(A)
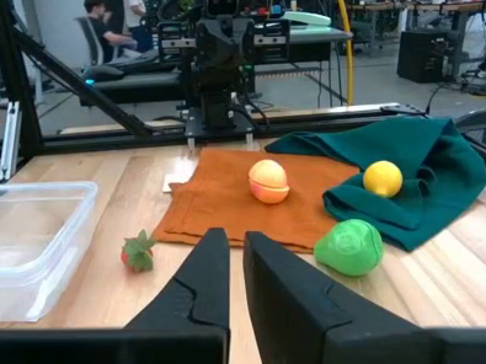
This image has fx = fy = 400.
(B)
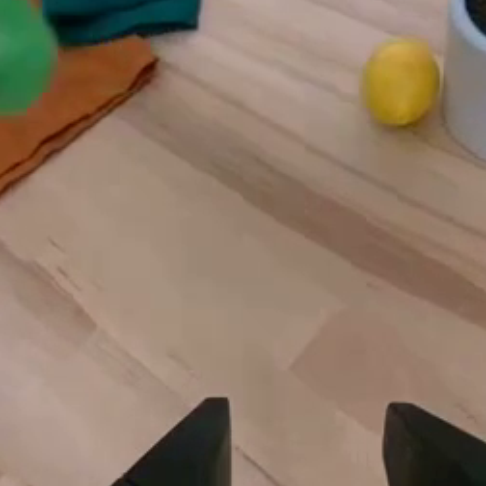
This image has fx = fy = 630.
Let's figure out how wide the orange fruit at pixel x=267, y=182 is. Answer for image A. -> 0.047 metres.
